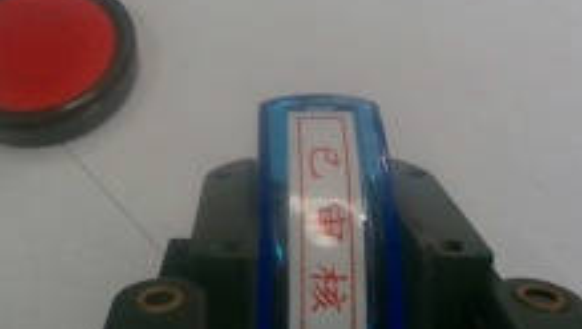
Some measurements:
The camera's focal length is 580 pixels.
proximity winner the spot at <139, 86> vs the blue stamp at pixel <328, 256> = blue stamp at pixel <328, 256>
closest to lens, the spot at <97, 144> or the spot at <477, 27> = spot at <97, 144>
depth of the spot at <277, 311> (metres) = 0.084
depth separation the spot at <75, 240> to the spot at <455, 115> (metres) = 0.035
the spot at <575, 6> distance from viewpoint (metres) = 0.244
